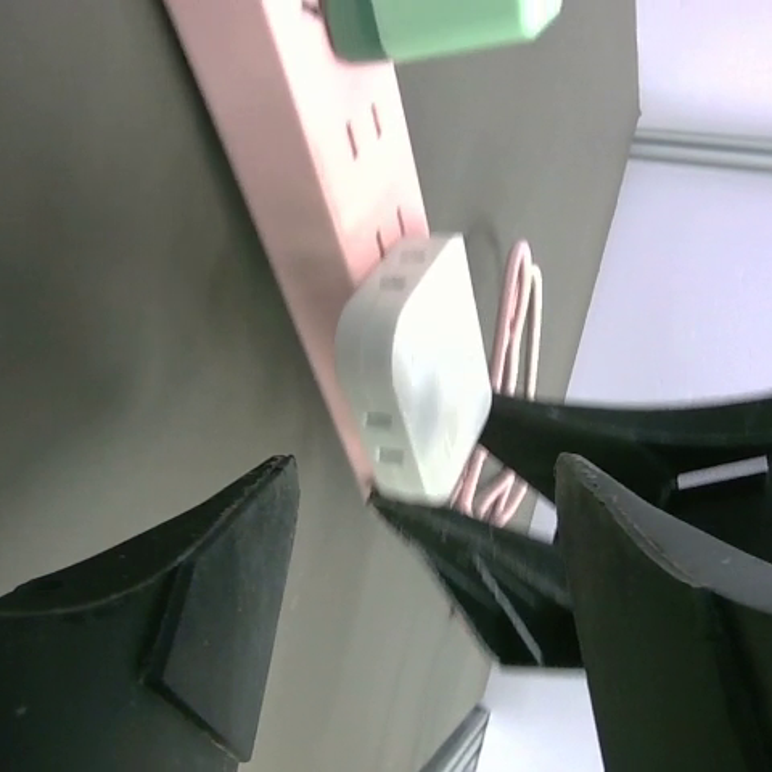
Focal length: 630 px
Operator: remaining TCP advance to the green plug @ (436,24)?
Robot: About 5.5 cm
